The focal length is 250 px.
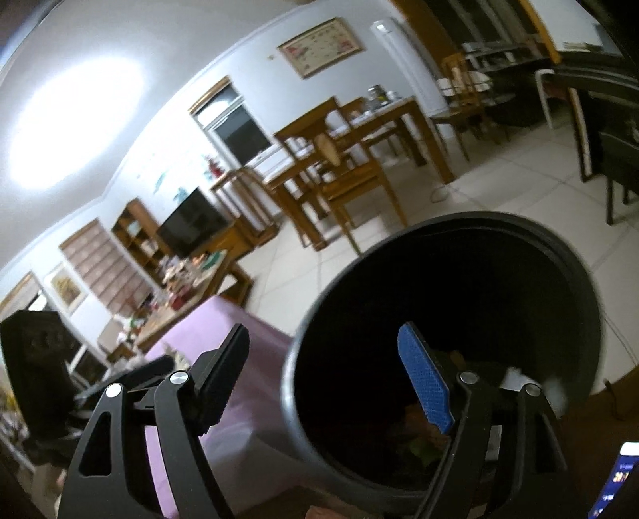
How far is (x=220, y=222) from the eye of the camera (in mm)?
3370

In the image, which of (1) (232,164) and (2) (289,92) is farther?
(1) (232,164)

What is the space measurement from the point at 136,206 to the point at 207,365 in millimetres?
4695

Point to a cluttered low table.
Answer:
(187, 280)

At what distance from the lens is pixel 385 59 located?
2.44 metres

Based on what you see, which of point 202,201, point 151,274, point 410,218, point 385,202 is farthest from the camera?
point 151,274

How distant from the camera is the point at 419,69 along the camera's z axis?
2.20 metres

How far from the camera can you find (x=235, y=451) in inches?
7.54

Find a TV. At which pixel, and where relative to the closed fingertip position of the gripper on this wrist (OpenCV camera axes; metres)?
(195,222), offset (-1.907, -0.727, 3.247)

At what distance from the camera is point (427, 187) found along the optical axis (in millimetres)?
1939

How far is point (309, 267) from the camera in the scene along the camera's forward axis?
207.1cm

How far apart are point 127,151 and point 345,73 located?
3.79 meters

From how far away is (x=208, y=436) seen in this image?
8.34 inches

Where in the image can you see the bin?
(539,248)

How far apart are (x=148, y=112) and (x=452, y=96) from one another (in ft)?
14.24

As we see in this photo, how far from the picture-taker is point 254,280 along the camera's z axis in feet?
8.50

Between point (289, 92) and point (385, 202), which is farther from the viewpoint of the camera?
point (289, 92)

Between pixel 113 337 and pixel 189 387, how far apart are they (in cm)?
410.7

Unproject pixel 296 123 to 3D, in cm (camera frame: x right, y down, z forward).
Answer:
(-13.9, -80.8, 120.4)

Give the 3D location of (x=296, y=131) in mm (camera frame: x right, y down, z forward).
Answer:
(-140, -769, 1237)
